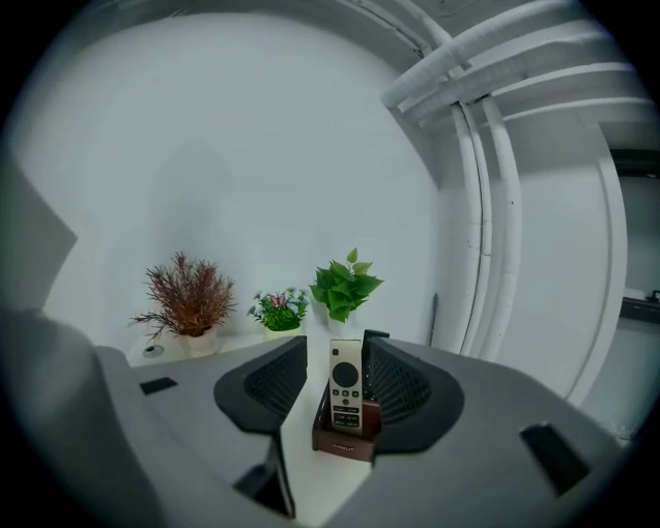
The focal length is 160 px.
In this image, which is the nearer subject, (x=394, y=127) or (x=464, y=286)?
(x=464, y=286)

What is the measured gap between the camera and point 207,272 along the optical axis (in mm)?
312

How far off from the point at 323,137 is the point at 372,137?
28.7 cm

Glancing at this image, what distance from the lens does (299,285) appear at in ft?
1.85

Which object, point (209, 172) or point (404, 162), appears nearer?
point (209, 172)

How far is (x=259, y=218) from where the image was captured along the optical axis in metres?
0.49

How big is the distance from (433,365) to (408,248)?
86.4cm

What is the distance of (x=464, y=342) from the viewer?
0.61m

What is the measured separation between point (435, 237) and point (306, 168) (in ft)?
3.02

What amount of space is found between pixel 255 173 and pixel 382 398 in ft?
2.05

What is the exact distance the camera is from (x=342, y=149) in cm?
59.4

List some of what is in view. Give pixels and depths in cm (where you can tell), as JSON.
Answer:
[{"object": "slim white remote control", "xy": [344, 382], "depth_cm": 17.7}, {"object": "small dark-brown wooden holder", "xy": [346, 439]}]

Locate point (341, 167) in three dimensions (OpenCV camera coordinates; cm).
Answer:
(4.7, -40.8, 59.8)

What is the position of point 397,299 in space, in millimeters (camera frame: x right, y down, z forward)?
(365, 195, 802)

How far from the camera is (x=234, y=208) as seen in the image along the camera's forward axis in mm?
452

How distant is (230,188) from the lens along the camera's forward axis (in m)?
0.44

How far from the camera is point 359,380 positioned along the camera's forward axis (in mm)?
174

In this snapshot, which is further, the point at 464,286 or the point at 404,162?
the point at 404,162
